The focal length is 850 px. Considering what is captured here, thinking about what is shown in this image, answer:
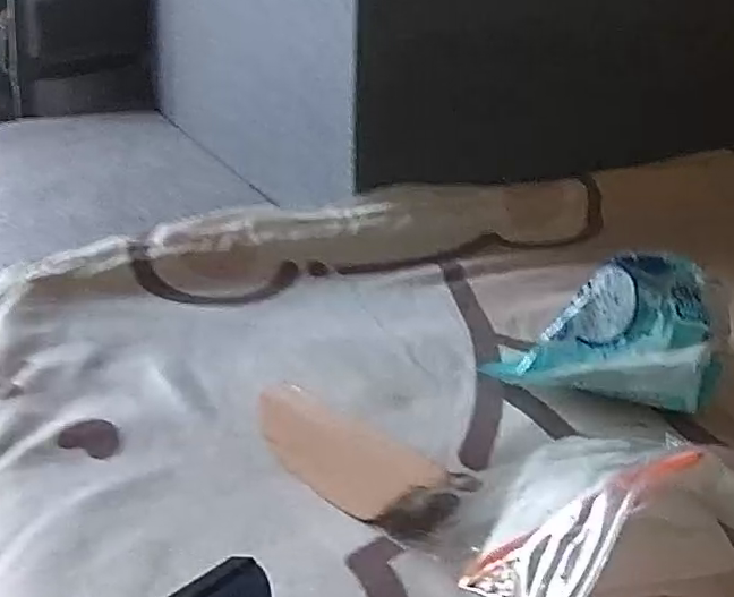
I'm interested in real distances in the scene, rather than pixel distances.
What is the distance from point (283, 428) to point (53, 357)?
0.133m

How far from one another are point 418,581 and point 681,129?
0.466 metres

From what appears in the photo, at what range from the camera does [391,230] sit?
48.8 cm

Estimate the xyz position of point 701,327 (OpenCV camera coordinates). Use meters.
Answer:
(0.122, 0.010, 0.292)

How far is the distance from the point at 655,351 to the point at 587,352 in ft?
0.090

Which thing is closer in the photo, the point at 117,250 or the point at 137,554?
the point at 137,554

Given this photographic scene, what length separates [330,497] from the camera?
0.895ft

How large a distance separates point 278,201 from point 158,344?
0.281 m

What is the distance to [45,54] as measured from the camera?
108.6 cm

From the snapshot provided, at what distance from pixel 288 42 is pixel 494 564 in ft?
1.469

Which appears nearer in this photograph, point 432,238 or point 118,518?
point 118,518

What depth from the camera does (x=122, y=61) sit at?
112.0 cm

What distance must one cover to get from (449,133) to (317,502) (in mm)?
300

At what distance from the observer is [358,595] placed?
23.1 centimetres

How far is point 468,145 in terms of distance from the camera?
52.1 cm

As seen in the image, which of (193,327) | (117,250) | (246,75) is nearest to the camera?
(193,327)

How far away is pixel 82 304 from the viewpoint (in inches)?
16.13

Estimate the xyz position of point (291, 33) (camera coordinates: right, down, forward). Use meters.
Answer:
(-0.057, -0.182, 0.566)

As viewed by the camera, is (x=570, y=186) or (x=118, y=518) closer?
(x=118, y=518)

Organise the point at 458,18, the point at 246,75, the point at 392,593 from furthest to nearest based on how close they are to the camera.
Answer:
the point at 246,75 → the point at 458,18 → the point at 392,593

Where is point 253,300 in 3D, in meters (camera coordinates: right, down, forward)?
(-0.058, 0.001, 0.429)

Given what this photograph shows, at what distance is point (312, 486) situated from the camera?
0.924ft

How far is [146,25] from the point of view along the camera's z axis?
3.570 feet
